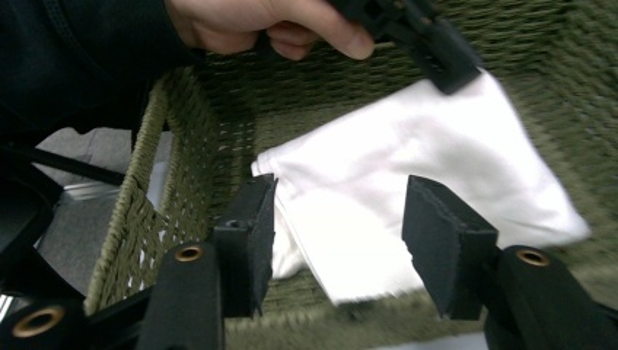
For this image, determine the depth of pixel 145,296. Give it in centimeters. 6.6 cm
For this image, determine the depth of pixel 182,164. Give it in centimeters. 26.1 cm
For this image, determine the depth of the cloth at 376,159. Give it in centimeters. 22.1 cm
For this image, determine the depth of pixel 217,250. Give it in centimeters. 6.9 cm
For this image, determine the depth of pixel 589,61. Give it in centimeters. 28.9 cm
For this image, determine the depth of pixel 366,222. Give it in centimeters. 22.4 cm
